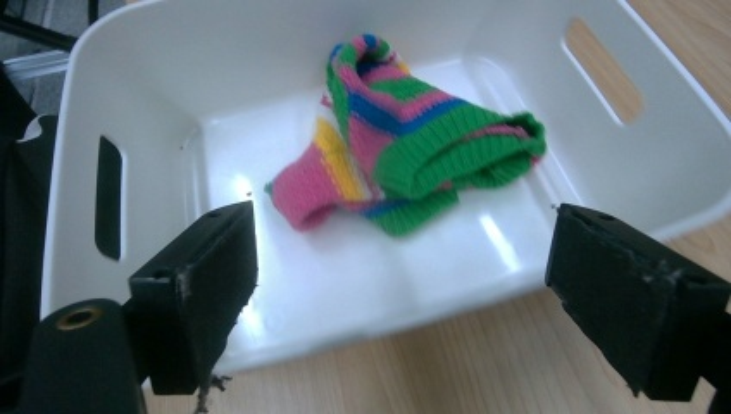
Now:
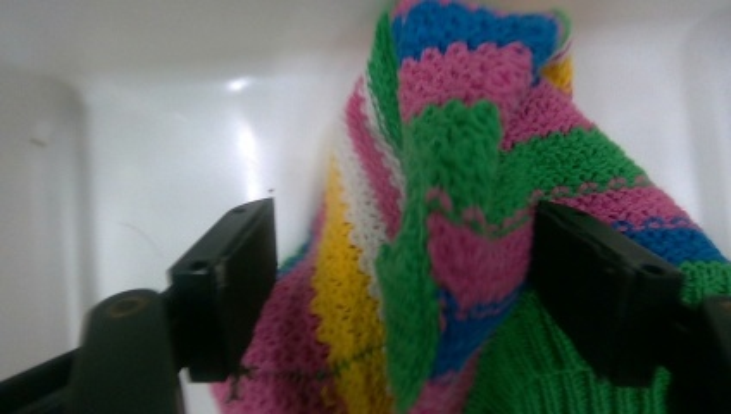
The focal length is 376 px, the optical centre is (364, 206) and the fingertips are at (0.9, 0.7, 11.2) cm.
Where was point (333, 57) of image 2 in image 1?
[314, 86]
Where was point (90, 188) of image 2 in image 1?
[205, 163]
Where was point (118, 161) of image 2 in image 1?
[218, 149]
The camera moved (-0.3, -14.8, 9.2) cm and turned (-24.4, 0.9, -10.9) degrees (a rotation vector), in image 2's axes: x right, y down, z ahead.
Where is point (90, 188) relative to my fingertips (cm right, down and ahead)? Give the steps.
Match in image 1: (205, 163)
Lens distortion: small
With the camera's turn undone = (205, 163) rotated by (24.4, -0.9, 10.9) degrees = (199, -58)
Disparity in y = -58 − 188 = -246 px
Pixels from centre = -58 − 206 = -264 px
Depth = (focal length × move down − pixels from centre × move ahead) ÷ disparity = (376 × (-14.8) − (-264) × 9.2) ÷ (-246) = (-5564.8 − (-2428.8)) ÷ (-246) = -3136 ÷ (-246) = 12.7 cm
Right of the camera = (x − centre x) × depth ÷ focal length = (90 − 364) × 12.7 ÷ 376 = -9.3 cm
Down from the camera = (y − centre y) × depth ÷ focal length = (188 − 206) × 12.7 ÷ 376 = -0.6 cm
Offset = (right, down, depth) − fingertips = (-9.3, -0.6, 12.7) − (0.9, 0.7, 11.2) = (-10.2, -1.3, 1.5) cm
Is that point where the fingertips would close? no
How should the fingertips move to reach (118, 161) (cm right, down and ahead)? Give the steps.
Match in image 1: (218, 149)
Lens distortion: small
With the camera's turn undone = (218, 149) rotated by (24.4, -0.9, 10.9) degrees = (215, -75)
Disparity in y = -75 − 161 = -236 px
Pixels from centre = -75 − 206 = -281 px
Depth = (focal length × move down − pixels from centre × move ahead) ÷ disparity = (376 × (-14.8) − (-281) × 9.2) ÷ (-236) = (-5564.8 − (-2585.2)) ÷ (-236) = -2979.6 ÷ (-236) = 12.6 cm
Right of the camera ≈ -8.4 cm
Down from the camera ≈ -1.5 cm
Offset = (right, down, depth) − fingertips = (-8.4, -1.5, 12.6) − (0.9, 0.7, 11.2) = (-9.3, -2.2, 1.4) cm
Is that point where the fingertips would close? no
